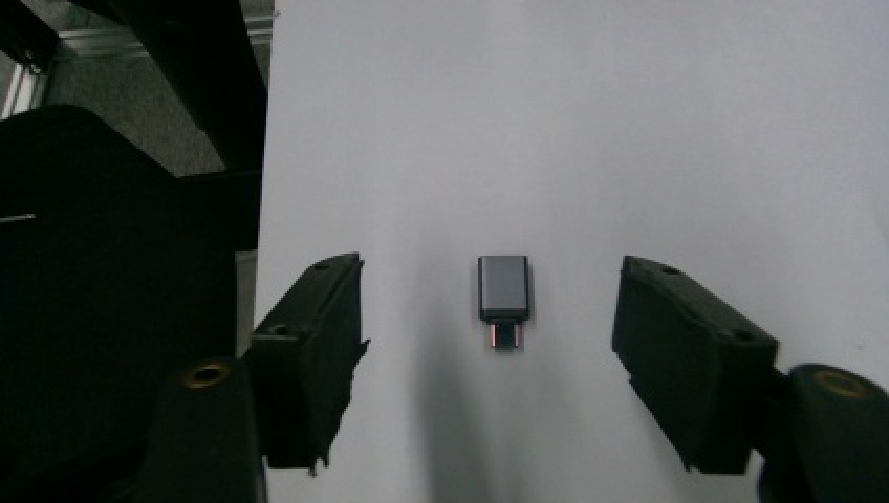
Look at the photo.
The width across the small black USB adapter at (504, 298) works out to 1.4 cm.
